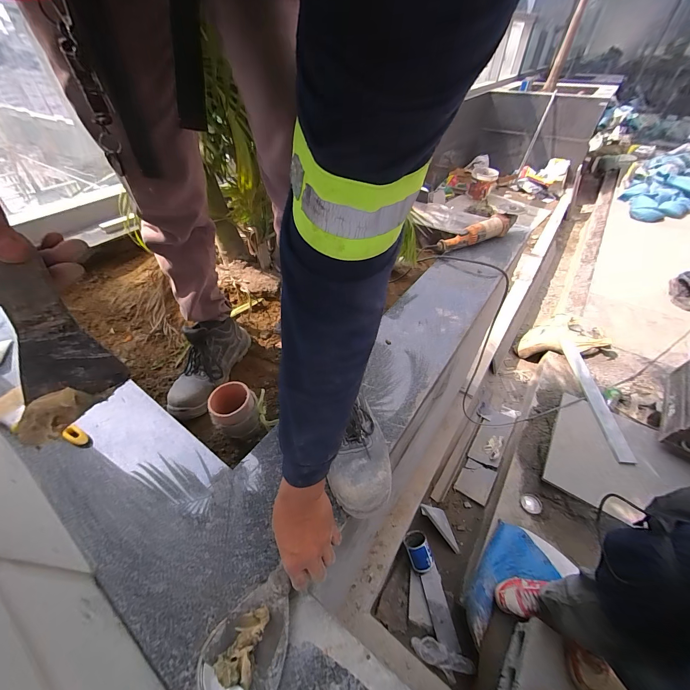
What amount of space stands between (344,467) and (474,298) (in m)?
0.669

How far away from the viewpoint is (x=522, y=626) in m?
1.070

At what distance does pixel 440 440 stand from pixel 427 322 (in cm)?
108.7

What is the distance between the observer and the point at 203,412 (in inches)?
27.51

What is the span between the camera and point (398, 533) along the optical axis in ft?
4.381

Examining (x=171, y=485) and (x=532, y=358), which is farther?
(x=532, y=358)

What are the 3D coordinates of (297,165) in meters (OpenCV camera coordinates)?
(-0.029, -0.111, 0.185)

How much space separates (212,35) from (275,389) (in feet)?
2.186

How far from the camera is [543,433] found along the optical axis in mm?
1685

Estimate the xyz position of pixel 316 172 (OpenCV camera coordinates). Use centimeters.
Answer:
(-1.6, -9.6, 16.6)

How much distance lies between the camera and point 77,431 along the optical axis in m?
0.577

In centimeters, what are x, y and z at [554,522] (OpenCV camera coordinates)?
(98.1, 83.2, 140.5)

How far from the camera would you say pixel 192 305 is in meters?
0.651

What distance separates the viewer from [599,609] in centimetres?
66.2

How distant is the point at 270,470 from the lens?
53.8cm

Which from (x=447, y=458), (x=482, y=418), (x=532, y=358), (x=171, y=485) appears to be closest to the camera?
(x=171, y=485)

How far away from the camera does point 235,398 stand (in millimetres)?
616

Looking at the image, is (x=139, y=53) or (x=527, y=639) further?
(x=527, y=639)

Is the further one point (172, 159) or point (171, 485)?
point (171, 485)

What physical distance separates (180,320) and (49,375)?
3.049ft

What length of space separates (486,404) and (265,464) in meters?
1.955

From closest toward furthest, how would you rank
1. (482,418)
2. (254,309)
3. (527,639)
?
(254,309)
(527,639)
(482,418)

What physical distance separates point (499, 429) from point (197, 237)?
196.2 cm
